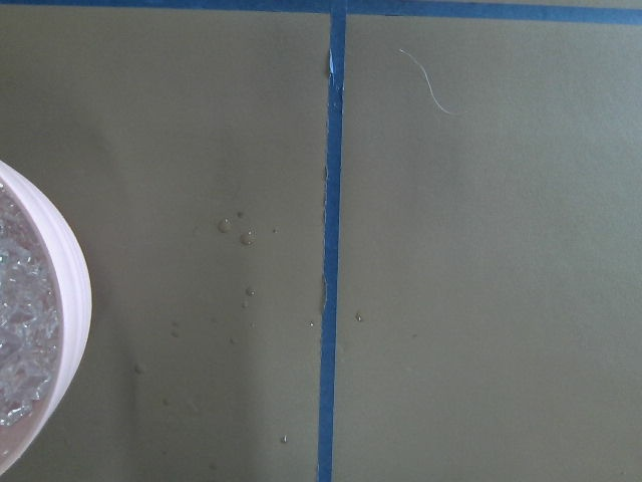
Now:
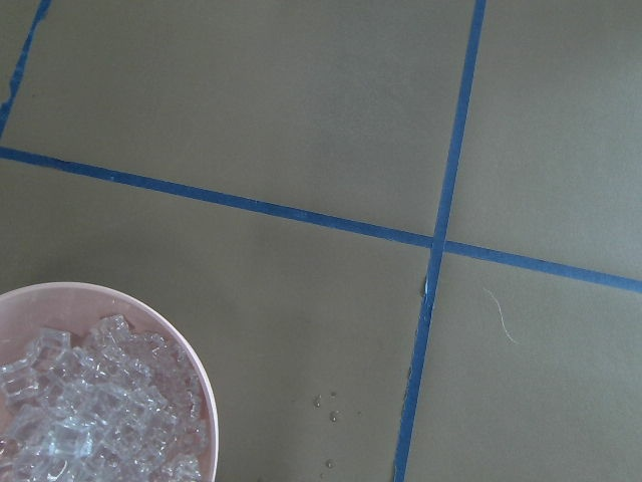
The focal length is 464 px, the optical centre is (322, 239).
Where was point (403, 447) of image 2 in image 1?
[331, 258]
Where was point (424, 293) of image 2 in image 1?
[330, 73]
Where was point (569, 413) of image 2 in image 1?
[520, 185]
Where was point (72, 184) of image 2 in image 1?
out of view
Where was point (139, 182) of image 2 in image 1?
out of view
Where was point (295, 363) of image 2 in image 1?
[187, 187]
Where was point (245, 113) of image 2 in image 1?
out of view
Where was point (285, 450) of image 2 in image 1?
[197, 286]
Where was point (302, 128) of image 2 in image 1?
out of view
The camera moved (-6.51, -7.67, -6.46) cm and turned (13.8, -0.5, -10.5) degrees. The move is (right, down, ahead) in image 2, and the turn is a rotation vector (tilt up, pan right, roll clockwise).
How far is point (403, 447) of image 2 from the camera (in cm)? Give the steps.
In image 1: (331, 258)
Lens distortion: small
With the camera's turn undone = (331, 258) rotated by (-13.8, 0.5, 10.5) degrees = (321, 374)
Parallax in x = 321 - 403 = -82 px
Pixels from centre = 321 - 322 = -1 px
Depth = (focal length * move right - pixels from centre * move ahead) / parallax = (464 * (-6.51) - (-1) * (-6.46)) / (-82) = (-3020.64 - 6.46) / (-82) = -3027.1 / (-82) = 36.9 cm
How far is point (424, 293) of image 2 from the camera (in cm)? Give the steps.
In image 1: (330, 73)
Lens distortion: small
With the camera's turn undone = (330, 73) rotated by (-13.8, 0.5, 10.5) degrees = (352, 195)
Parallax in y = 195 - 293 = -98 px
Pixels from centre = 195 - 239 = -44 px
Depth = (focal length * move down - pixels from centre * move ahead) / parallax = (464 * (-7.67) - (-44) * (-6.46)) / (-98) = (-3558.88 - 284.24) / (-98) = -3843.12 / (-98) = 39.2 cm
